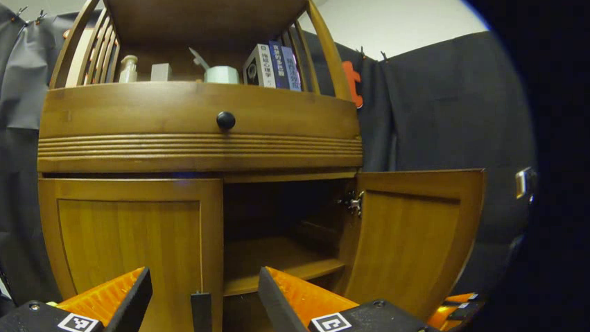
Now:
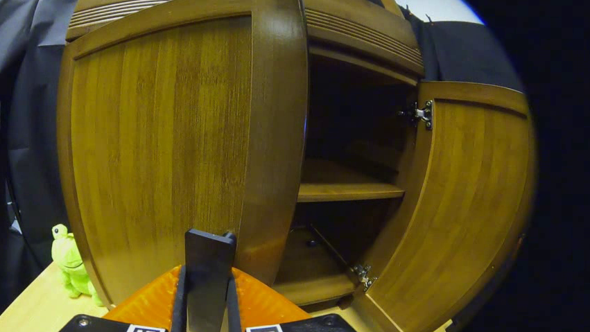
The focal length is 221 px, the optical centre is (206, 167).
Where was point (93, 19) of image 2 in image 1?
[59, 155]
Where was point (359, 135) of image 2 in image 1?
[305, 215]
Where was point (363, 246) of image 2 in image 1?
hidden
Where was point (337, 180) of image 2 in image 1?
[283, 265]
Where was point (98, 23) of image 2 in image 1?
[64, 162]
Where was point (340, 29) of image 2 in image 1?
[276, 152]
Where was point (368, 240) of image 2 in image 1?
hidden
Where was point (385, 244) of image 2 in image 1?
hidden
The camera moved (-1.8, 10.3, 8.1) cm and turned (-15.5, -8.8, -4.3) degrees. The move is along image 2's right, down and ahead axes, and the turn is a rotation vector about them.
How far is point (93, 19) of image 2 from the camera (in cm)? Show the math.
Match in image 1: (59, 155)
Lens distortion: too large to triangulate
Estimated depth ≈ 18.8 cm
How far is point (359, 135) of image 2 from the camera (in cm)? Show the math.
Match in image 1: (305, 215)
Lens distortion: too large to triangulate
Estimated depth ≈ 39.8 cm
